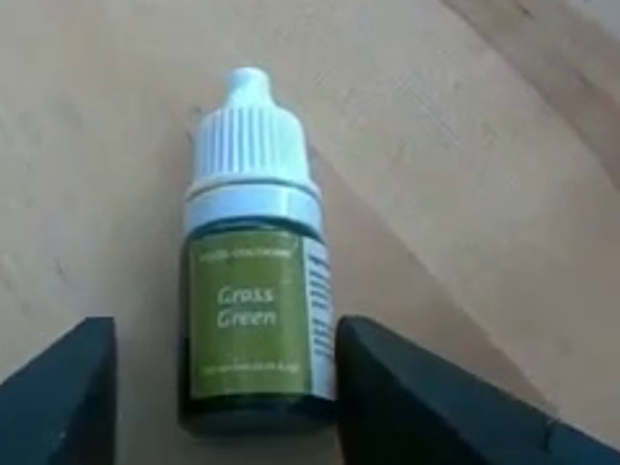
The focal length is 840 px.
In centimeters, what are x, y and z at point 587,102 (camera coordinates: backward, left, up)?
(-13.9, -4.2, 2.0)

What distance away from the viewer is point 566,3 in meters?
0.146

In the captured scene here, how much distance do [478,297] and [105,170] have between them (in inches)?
2.19

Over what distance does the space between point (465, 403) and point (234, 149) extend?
0.043m

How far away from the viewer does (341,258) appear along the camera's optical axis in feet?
0.398

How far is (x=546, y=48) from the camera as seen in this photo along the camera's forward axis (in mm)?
141

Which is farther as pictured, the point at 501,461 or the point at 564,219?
the point at 564,219

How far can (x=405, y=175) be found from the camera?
0.128 m

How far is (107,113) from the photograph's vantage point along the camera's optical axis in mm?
123

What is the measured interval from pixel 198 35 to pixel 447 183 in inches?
1.73

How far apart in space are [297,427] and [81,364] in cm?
2.9

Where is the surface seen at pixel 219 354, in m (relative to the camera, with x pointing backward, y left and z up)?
(-0.096, 0.011, -0.014)

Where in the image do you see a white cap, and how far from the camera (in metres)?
(252, 146), 0.108 metres

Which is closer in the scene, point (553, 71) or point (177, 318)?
point (177, 318)

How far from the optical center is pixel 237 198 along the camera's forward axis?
103 millimetres

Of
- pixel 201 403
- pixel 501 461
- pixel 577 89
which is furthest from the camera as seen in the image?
pixel 577 89

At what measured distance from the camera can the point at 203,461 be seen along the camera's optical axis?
0.352 feet

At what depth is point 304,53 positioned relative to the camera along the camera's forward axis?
0.133 meters
